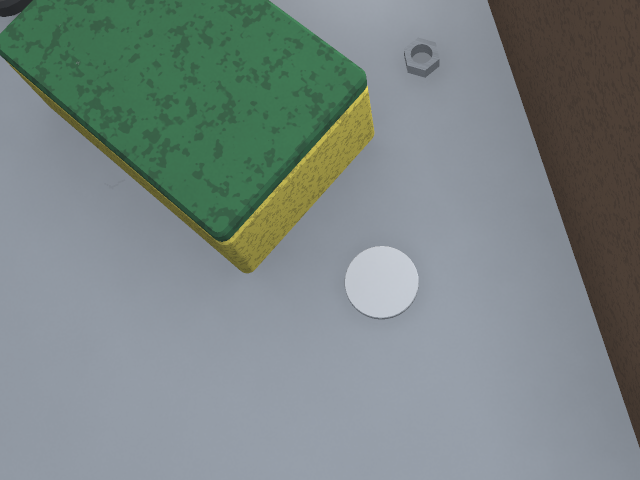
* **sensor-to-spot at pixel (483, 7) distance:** 27.3 cm
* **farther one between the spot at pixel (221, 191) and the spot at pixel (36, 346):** the spot at pixel (36, 346)
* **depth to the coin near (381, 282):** 25.0 cm
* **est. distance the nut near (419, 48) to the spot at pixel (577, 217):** 7.3 cm
